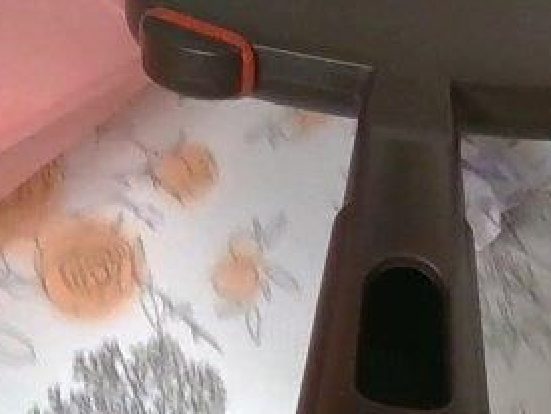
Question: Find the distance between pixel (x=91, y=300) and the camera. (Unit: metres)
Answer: Somewhere near 0.23 m.

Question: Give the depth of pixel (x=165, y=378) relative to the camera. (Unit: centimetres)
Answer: Its depth is about 22 cm.

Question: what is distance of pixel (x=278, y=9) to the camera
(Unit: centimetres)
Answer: I'd say 18 cm.

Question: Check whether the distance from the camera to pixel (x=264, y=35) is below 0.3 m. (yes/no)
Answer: Yes

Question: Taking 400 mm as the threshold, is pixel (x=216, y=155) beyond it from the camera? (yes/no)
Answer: No

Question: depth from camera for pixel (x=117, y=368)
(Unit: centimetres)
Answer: It's about 22 cm away.

